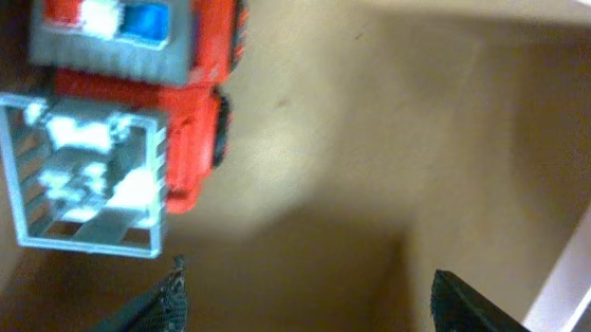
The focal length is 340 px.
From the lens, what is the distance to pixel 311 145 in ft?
0.594

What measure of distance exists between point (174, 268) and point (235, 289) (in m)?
0.037

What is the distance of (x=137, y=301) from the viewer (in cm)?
7.6

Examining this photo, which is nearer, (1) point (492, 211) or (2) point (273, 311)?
(1) point (492, 211)

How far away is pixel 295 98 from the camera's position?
0.566ft

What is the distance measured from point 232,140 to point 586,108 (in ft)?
0.469

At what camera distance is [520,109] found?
13.6 cm

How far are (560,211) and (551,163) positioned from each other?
1.7cm

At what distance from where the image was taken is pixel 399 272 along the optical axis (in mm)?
197

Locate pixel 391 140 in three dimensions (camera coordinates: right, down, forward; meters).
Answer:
(0.052, -0.014, 0.185)

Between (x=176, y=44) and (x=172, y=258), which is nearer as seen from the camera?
(x=176, y=44)

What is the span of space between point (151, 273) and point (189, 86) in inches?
5.13

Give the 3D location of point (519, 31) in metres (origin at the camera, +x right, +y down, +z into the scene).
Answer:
(0.086, -0.051, 0.128)

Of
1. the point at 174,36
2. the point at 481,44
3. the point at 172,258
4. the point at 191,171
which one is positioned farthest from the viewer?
the point at 172,258

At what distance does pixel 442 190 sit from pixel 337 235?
0.063 metres

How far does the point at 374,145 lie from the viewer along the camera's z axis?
185 mm

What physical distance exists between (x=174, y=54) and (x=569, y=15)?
11.4 centimetres

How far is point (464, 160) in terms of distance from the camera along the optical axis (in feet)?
0.539

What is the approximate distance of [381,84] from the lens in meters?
0.175

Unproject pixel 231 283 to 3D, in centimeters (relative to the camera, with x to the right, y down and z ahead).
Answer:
(-3.8, 6.9, 20.2)

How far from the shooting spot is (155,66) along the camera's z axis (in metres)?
0.095

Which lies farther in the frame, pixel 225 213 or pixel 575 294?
pixel 225 213

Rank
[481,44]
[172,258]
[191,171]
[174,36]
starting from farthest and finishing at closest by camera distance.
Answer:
[172,258] → [481,44] → [191,171] → [174,36]
